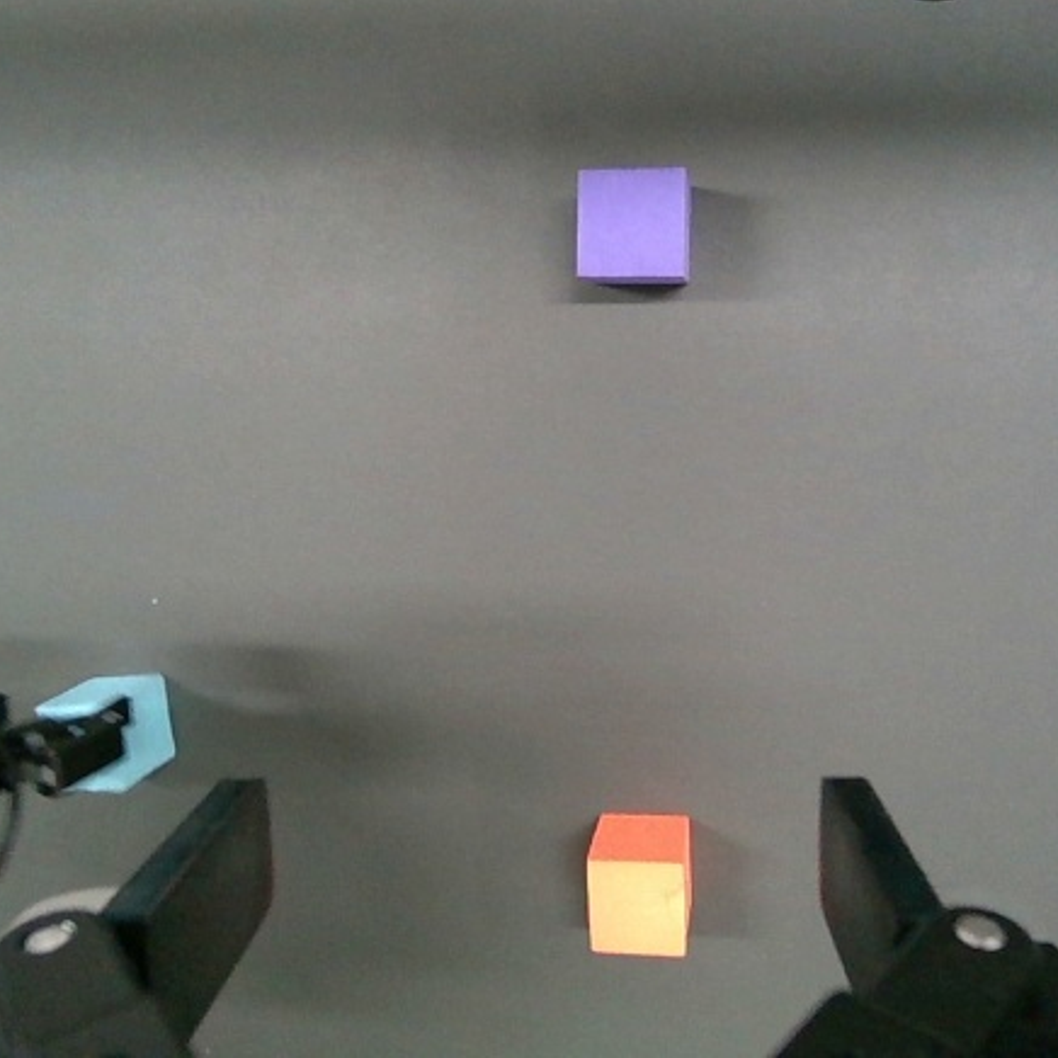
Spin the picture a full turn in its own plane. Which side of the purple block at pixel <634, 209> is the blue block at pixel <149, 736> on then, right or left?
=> left
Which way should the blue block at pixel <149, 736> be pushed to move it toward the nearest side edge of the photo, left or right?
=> left
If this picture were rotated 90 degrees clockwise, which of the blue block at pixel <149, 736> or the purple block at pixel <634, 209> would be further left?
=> the blue block
